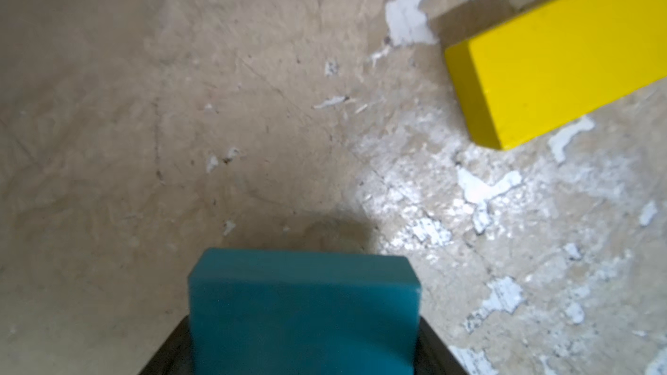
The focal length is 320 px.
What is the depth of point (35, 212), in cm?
10.1
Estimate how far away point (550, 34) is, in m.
0.082
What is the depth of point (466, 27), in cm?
9.5
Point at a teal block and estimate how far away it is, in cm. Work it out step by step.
Location: (292, 316)
Edge pixels: (190, 312), (419, 322)
Apparent size = √((419 - 190)² + (322 - 312)²) = 229 px
Actual size ≈ 5.9 cm
Distance from the camera = focal length × actual size / apparent size = 320 × 5.9 / 229 = 8.2 cm
